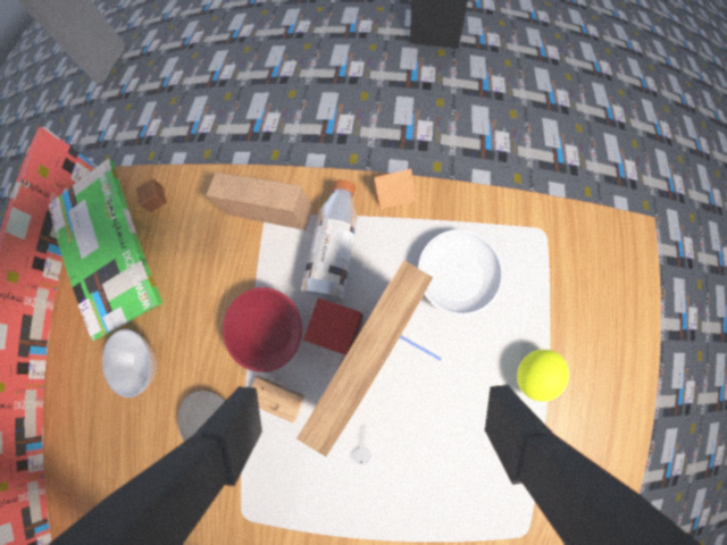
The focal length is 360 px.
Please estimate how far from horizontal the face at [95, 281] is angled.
~16 degrees
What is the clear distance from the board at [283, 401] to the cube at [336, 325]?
~7.0 cm
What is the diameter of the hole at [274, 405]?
~1.3 cm
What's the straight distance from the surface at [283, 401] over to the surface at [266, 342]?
~8.1 cm
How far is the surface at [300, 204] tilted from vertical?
~1 degree
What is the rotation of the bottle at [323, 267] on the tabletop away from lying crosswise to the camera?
~80 degrees
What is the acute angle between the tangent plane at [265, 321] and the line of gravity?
~90 degrees
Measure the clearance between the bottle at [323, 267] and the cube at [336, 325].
~0.6 cm
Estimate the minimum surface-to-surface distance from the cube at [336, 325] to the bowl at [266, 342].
~0.5 cm
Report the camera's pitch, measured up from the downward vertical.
~13 degrees
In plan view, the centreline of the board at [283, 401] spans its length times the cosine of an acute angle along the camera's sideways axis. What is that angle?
~20 degrees
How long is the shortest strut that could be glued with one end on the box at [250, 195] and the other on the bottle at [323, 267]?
~1.8 cm
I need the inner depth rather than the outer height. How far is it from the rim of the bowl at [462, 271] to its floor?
~2.3 cm
